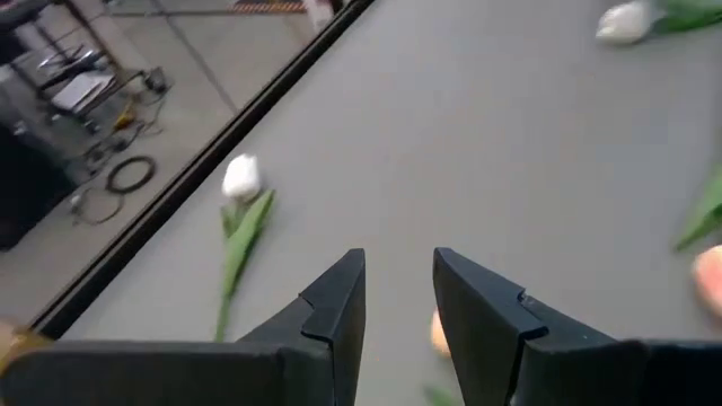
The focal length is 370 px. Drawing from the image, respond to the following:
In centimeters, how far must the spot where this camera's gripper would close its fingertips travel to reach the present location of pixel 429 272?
16.2

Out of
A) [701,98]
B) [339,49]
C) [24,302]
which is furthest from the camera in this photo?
[24,302]

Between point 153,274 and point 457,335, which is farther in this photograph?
point 153,274

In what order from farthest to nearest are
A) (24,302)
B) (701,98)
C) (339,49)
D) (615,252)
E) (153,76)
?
(153,76)
(24,302)
(339,49)
(701,98)
(615,252)

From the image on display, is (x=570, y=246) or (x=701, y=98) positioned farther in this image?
(x=701, y=98)

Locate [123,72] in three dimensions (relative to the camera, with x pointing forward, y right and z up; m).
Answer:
(2.528, -1.682, 0.936)

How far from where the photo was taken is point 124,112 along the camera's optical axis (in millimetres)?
2410

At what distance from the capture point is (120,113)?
2429 millimetres

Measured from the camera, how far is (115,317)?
0.992 ft

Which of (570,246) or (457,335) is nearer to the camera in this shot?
(457,335)

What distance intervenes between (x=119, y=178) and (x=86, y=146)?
54.1 cm

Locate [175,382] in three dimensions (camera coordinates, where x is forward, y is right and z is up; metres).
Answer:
(0.035, -0.018, -0.017)

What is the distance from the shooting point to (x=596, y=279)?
0.771ft

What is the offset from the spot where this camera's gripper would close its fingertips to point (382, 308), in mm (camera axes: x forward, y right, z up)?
(146, 3, -52)

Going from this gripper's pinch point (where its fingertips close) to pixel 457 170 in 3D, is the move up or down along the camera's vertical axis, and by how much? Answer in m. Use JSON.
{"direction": "up", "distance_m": 0.050}

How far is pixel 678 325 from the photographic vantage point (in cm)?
20.8

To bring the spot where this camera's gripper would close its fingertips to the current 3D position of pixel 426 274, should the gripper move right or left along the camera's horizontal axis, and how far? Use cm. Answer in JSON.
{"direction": "right", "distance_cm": 3.5}

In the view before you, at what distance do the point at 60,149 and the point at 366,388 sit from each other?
9.237 ft

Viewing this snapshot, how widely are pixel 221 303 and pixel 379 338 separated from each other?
13.0 cm

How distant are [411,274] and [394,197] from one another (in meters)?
0.08

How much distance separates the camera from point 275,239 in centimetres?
31.7

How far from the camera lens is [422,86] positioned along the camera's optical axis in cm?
41.0

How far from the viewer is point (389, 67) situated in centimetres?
45.1

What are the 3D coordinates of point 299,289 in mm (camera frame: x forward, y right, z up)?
(281, -50, -63)

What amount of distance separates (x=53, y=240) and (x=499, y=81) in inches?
85.24

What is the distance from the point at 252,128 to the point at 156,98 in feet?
8.20

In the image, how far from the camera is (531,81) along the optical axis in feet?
1.22
